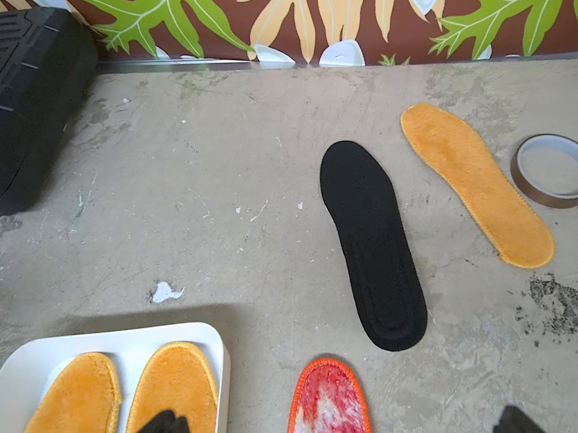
Q: Should the camera swing right or left to bring the tape roll toward the centre of the view?
A: right
Q: If a vertical crop line were drawn between the tape roll and the black insole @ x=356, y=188, which side, right or left, should you keep to retain the tape roll?
A: right
